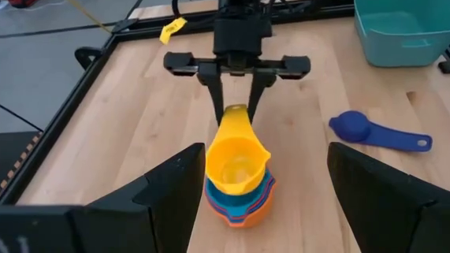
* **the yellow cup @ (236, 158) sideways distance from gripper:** 1.7 cm left.
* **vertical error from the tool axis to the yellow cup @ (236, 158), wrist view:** 9.0 cm down.
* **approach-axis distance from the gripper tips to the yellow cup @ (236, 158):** 15.5 cm.
